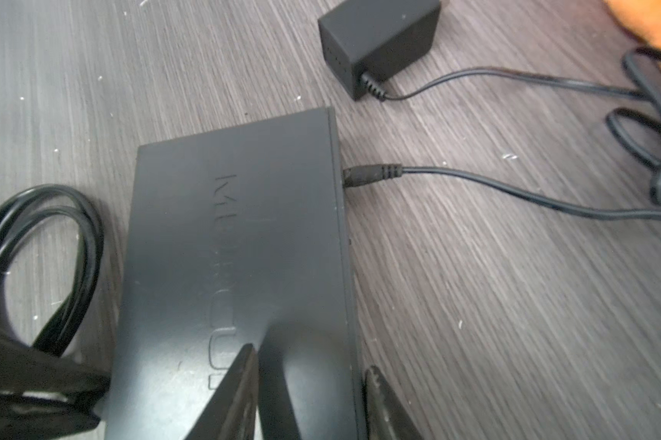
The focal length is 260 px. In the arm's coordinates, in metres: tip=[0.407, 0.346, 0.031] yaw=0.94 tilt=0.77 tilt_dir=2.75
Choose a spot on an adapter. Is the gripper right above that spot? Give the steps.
Adapter: at (377, 39)
Spot straight below the gripper: (313, 378)
Offset right in the picture: about 0.033 m
Offset up in the picture: about 0.134 m
Picture right, in the arm's axes = (cos(yaw), sin(yaw)) = (cos(0.94), sin(0.94)) = (0.590, 0.808)
Picture up, in the arm's axes = (-sin(yaw), cos(yaw)) = (-0.808, 0.590)
Move = offset right * picture right + offset up * picture up = 0.033 * (0.590, 0.808) + 0.134 * (-0.808, 0.590) = (-0.089, 0.106) m
Goal = tip + move = (0.407, 0.346) + (-0.089, 0.106) = (0.318, 0.452) m
Distance to move = sqrt((-0.089)^2 + 0.106^2) = 0.138 m
Lined up (within 0.02 m)? 0.138 >= 0.02, so no
